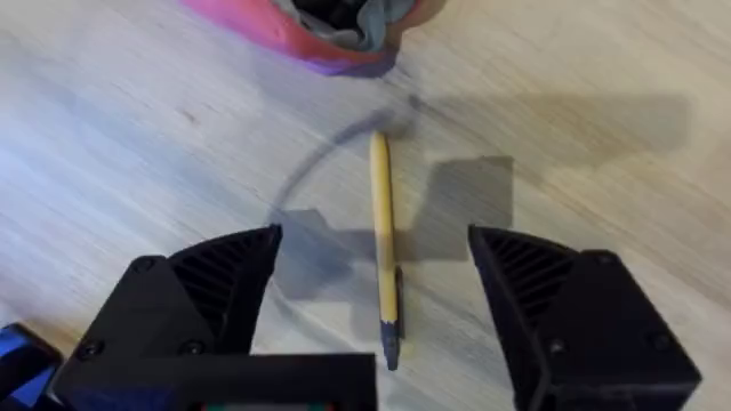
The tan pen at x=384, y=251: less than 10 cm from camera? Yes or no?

no

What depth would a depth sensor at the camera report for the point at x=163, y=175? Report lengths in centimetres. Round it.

26 cm

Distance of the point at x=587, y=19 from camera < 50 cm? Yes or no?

yes

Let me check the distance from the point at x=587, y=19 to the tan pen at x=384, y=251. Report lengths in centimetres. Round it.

16 cm

